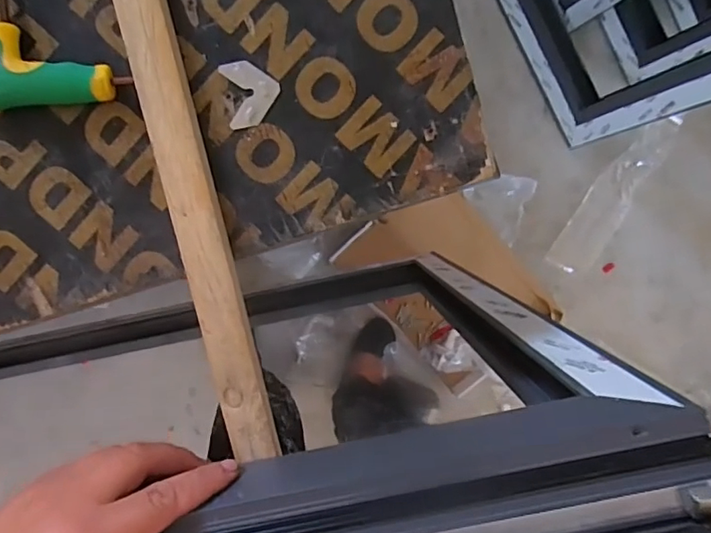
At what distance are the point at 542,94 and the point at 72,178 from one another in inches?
41.50

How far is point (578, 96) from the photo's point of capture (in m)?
1.111

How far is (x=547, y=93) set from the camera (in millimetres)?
1136

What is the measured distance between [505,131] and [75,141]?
1004 mm

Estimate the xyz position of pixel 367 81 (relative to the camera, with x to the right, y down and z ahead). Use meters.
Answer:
(0.006, -0.110, 0.311)

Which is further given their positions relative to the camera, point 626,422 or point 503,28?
point 503,28

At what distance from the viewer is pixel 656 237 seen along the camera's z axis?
1.196 metres

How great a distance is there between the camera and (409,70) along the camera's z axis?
312mm

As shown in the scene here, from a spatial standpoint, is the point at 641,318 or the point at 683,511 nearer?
the point at 683,511

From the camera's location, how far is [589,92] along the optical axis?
1114 mm

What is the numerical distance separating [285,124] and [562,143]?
3.281ft

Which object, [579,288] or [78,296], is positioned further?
[579,288]

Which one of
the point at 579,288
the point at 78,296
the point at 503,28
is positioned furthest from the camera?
the point at 579,288

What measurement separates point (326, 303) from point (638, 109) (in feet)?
2.164

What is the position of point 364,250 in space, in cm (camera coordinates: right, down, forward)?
(1.7, -3.5, 113.7)

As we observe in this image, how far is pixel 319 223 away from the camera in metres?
0.319

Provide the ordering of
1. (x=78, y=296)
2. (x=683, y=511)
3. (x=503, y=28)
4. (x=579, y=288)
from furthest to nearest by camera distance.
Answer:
1. (x=579, y=288)
2. (x=503, y=28)
3. (x=78, y=296)
4. (x=683, y=511)

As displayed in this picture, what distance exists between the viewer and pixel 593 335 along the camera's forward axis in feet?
4.122

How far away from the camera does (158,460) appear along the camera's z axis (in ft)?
0.954

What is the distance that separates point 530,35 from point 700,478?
1.018m

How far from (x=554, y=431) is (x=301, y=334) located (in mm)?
869

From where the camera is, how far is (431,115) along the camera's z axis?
0.315 meters

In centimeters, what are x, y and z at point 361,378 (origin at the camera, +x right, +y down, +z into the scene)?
(1.0, 23.6, 111.0)
